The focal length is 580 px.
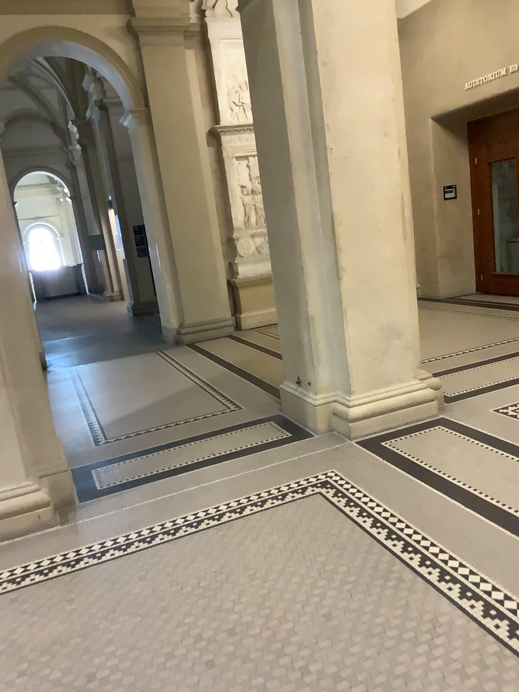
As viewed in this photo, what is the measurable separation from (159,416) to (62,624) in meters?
2.50

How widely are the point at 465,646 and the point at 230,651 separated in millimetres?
818

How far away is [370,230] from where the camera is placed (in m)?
3.79

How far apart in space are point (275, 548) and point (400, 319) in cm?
193

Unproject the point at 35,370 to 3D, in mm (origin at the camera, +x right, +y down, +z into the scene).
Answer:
(-1296, 185, 3342)

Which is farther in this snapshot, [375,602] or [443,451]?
[443,451]

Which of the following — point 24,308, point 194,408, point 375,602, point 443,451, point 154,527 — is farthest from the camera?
point 194,408

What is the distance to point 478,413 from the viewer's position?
158 inches

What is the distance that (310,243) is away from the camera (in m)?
3.79

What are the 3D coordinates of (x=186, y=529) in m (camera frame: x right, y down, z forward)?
(-0.37, 0.98, 2.94)

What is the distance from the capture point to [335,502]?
9.94 feet

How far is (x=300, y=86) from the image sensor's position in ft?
11.9

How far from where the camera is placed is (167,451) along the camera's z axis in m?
4.06

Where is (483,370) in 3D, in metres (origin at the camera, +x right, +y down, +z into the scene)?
(1.90, 0.27, 4.84)

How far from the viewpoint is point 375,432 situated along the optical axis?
3873mm

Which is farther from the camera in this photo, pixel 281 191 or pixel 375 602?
pixel 281 191

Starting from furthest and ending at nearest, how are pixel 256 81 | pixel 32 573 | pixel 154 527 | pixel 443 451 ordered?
pixel 256 81, pixel 443 451, pixel 154 527, pixel 32 573

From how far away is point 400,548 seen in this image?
2545mm

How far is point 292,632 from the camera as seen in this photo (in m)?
2.12

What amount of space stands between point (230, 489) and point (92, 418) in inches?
78.1

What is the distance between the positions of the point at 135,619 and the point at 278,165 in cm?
288

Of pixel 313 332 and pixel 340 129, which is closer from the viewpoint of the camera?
pixel 340 129

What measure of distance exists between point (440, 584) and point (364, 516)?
0.62 metres
